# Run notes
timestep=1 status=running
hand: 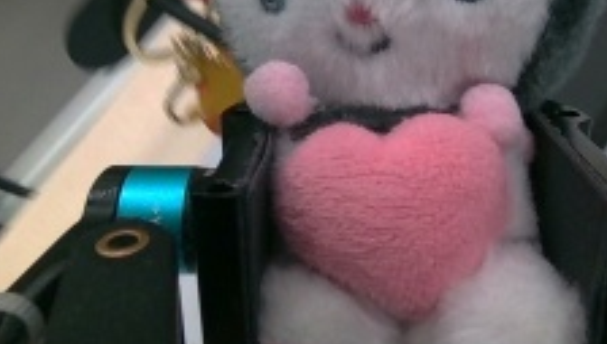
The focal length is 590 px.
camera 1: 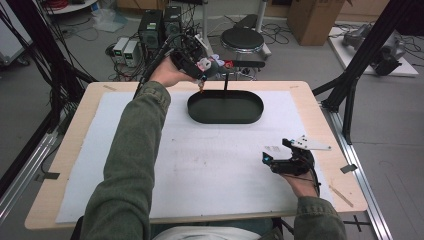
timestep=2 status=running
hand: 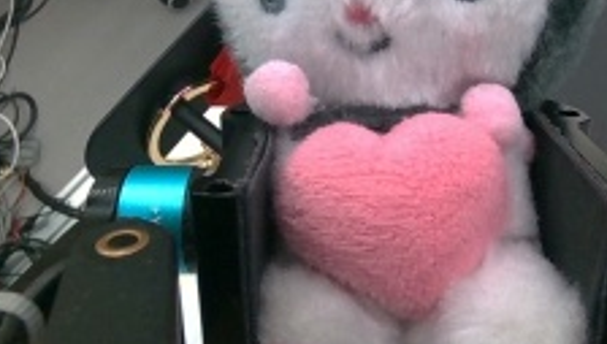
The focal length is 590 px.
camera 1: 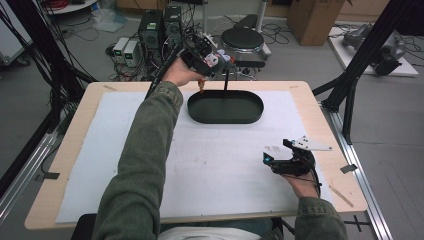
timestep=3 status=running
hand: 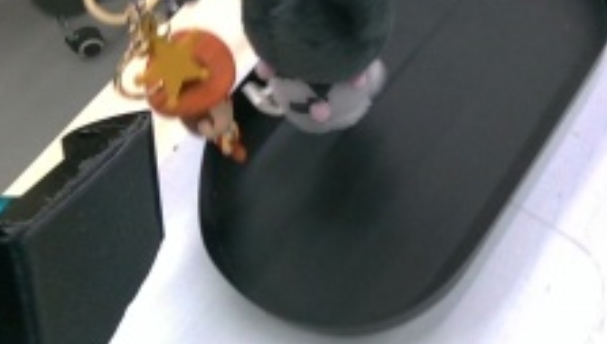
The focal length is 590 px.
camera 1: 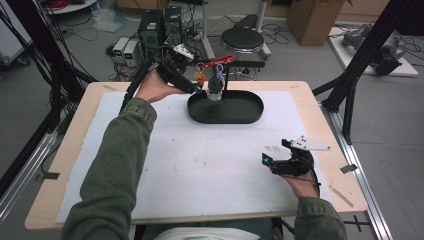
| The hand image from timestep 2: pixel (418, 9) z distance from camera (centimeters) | 6.5 |
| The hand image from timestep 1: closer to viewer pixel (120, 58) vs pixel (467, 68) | pixel (467, 68) |
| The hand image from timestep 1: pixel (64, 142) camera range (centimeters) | 110.2 |
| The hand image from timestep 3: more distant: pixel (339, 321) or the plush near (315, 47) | pixel (339, 321) |
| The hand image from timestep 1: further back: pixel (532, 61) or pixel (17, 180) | pixel (17, 180) |
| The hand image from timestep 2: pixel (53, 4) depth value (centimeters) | 129.5 |
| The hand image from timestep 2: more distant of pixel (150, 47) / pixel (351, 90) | pixel (150, 47) |
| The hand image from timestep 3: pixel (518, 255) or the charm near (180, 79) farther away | pixel (518, 255) |
